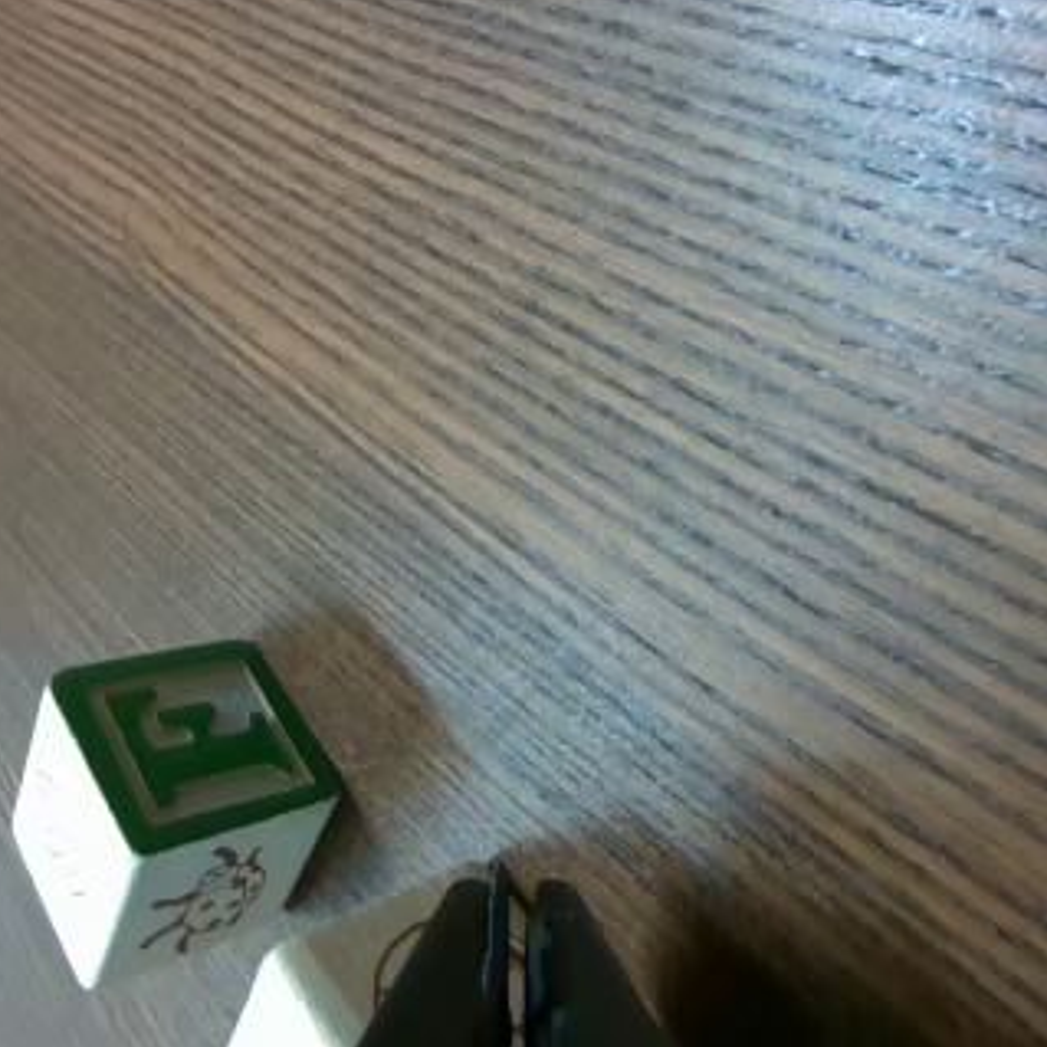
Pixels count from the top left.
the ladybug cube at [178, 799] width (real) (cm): 4.1
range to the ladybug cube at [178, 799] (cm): 12.7
